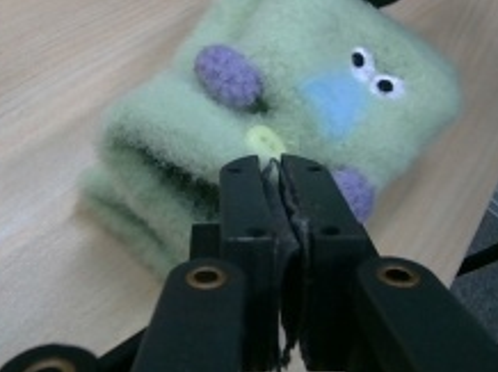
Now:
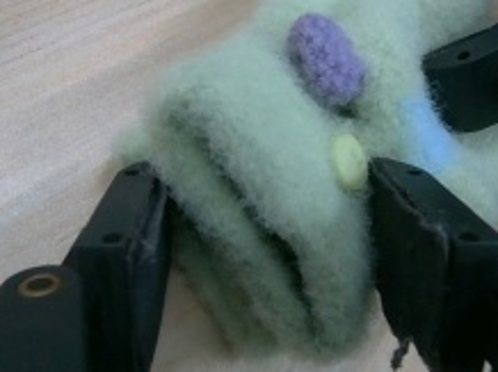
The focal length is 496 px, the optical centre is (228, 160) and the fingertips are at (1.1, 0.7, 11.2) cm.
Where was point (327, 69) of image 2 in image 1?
[222, 84]
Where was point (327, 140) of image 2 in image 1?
[242, 131]
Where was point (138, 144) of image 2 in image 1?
[95, 174]
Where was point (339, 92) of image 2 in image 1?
[240, 97]
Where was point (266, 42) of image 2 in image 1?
[179, 75]
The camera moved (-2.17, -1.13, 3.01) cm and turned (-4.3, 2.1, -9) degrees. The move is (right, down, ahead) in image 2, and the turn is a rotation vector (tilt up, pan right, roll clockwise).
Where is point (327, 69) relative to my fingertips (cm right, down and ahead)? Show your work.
In image 1: (222, 84)
Lens distortion: small
With the camera's turn undone = (222, 84) rotated by (4.3, -2.1, 9) degrees = (219, 44)
Parallax in x = 219 - 327 = -108 px
Pixels from centre = 219 - 228 = -9 px
Depth = (focal length · move right - pixels from centre · move ahead) / parallax = (496 · (-2.17) - (-9) · 3.01) / (-108) = (-1076.32 - (-27.09)) / (-108) = -1049.23 / (-108) = 9.7 cm
Right of the camera = (x - centre x) · depth / focal length = (327 - 228) · 9.7 / 496 = 1.9 cm
Down from the camera = (y - centre y) · depth / focal length = (69 - 160) · 9.7 / 496 = -1.8 cm
From the fingertips = (right, down, depth) - fingertips = (1.9, -1.8, 9.7) - (1.1, 0.7, 11.2) = (0.8, -2.5, -1.5) cm
Would the fingertips close on that exact spot? no
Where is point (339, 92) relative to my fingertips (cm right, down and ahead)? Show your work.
In image 1: (240, 97)
Lens distortion: small
With the camera's turn undone = (240, 97) rotated by (4.3, -2.1, 9) degrees = (235, 60)
Parallax in x = 235 - 339 = -104 px
Pixels from centre = 235 - 228 = 7 px
Depth = (focal length · move right - pixels from centre · move ahead) / parallax = (496 · (-2.17) - 7 · 3.01) / (-104) = (-1076.32 - 21.07) / (-104) = -1097.39 / (-104) = 10.6 cm
Right of the camera = (x - centre x) · depth / focal length = (339 - 228) · 10.6 / 496 = 2.4 cm
Down from the camera = (y - centre y) · depth / focal length = (92 - 160) · 10.6 / 496 = -1.5 cm
From the fingertips = (right, down, depth) - fingertips = (2.4, -1.5, 10.6) - (1.1, 0.7, 11.2) = (1.3, -2.2, -0.6) cm
Would the fingertips close on that exact spot? no
